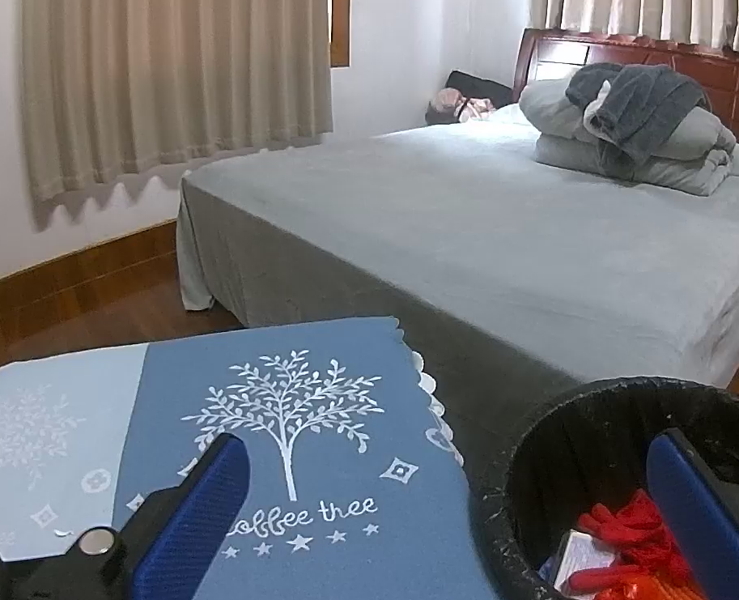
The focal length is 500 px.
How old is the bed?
I can't tell the bed's age from the photo.
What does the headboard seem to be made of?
It seems to be made of polished reddish-brown wood.
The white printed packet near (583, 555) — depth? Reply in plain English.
Looks like 38 centimetres.
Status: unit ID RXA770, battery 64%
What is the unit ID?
RXA770
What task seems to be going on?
The gripper may be putting something into or taking something from the black bin, but it isn't clear.
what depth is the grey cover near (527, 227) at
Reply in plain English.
The depth is 105 centimetres.
